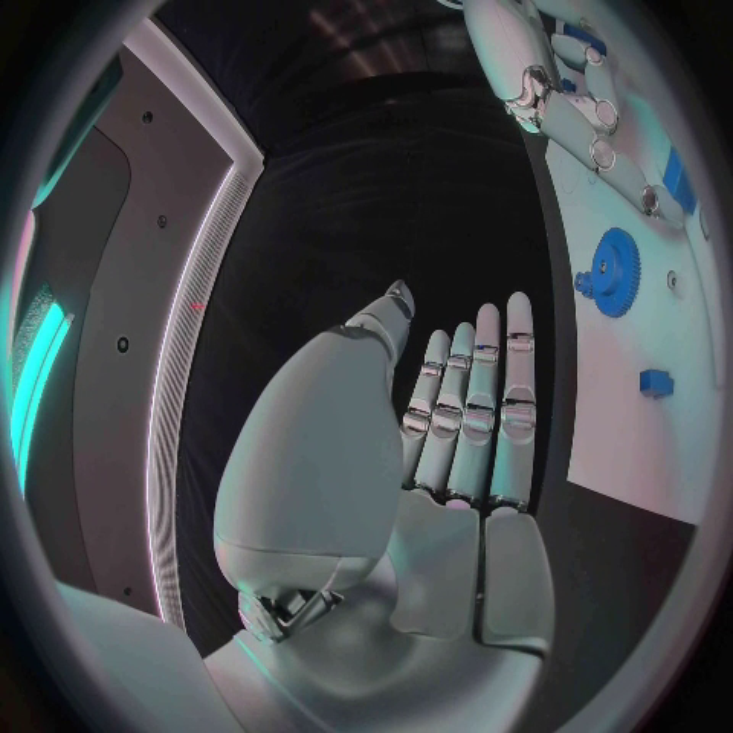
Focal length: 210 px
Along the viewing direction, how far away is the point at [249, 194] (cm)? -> 116.0 centimetres
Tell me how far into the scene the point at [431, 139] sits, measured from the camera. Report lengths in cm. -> 70.4 centimetres
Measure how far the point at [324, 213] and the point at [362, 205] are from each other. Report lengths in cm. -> 18.5 centimetres
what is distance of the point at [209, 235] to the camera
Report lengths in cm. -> 98.8 centimetres
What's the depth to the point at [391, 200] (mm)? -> 700 millimetres
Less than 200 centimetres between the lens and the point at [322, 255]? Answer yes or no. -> Yes
